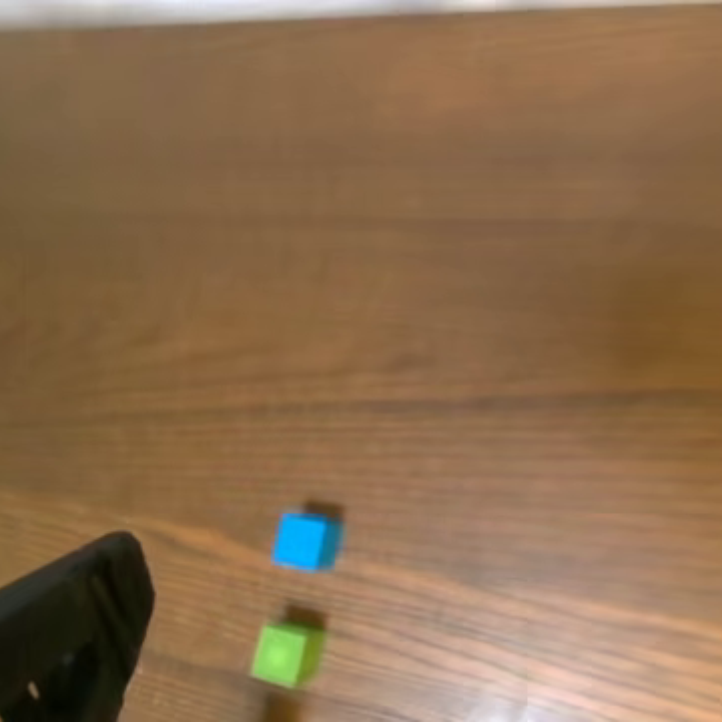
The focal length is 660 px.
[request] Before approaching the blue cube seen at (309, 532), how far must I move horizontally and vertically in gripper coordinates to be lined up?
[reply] Left 85 millimeters, then down 172 millimeters
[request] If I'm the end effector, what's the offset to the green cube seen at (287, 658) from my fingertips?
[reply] Left 92 millimeters, then down 219 millimeters, then forward 151 millimeters
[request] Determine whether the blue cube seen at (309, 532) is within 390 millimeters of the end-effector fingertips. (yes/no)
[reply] Yes
